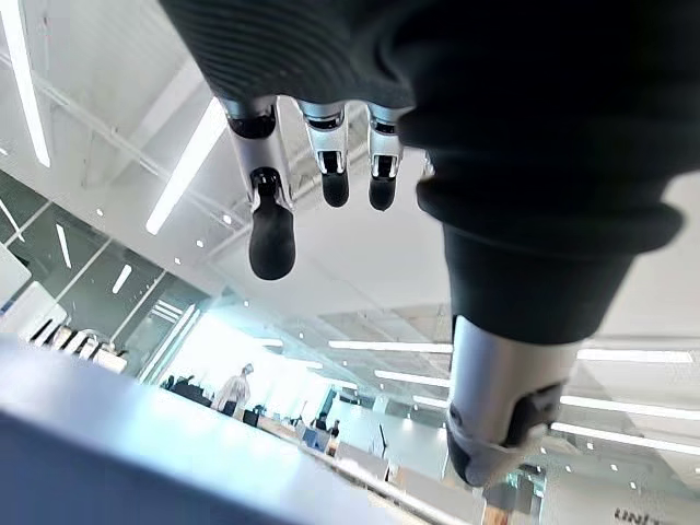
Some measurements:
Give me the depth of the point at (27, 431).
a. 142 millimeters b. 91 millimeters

b

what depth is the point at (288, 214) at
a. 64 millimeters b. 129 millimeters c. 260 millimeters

b

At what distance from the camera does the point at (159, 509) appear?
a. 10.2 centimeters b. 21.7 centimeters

a

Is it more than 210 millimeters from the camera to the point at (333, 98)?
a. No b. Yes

a

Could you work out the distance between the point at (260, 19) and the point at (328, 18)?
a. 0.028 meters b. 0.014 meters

b

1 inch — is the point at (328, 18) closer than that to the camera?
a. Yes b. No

b

